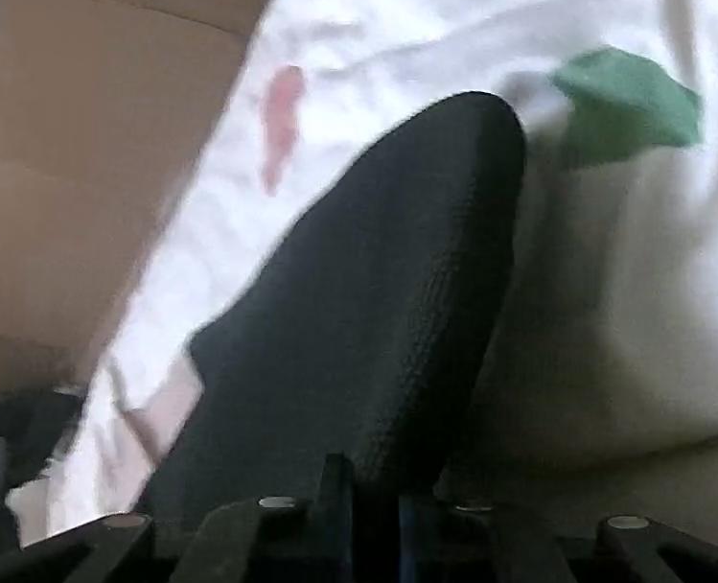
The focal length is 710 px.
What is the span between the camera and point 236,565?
0.251 ft

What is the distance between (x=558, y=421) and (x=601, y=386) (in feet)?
0.057

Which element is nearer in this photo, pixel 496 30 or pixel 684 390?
pixel 684 390

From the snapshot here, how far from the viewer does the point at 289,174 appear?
379mm

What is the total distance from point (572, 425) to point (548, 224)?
2.47 inches

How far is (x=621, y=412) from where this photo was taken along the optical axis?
16.8 cm

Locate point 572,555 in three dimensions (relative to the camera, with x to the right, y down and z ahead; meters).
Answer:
(0.026, 0.032, 0.080)

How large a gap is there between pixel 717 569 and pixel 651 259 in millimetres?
116

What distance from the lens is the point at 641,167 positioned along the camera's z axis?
7.24 inches

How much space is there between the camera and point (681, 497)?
0.152 metres

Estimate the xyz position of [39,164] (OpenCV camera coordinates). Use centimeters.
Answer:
(-28.2, -11.3, 57.8)

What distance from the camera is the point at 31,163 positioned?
0.577 metres

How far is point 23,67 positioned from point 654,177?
18.96 inches

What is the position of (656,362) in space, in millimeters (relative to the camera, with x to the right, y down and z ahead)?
(72, 17, 162)

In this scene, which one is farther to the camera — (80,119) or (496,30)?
(80,119)

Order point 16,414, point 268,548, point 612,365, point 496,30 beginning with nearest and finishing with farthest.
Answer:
point 268,548, point 612,365, point 496,30, point 16,414

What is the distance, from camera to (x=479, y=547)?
89mm

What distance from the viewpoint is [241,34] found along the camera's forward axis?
0.493 m

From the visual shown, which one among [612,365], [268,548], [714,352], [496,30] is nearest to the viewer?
[268,548]

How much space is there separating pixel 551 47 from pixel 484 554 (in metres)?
0.174

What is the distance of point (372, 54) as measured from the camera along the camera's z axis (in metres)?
0.324

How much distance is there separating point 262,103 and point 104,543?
1.251ft

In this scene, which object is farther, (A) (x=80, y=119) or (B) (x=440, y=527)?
(A) (x=80, y=119)
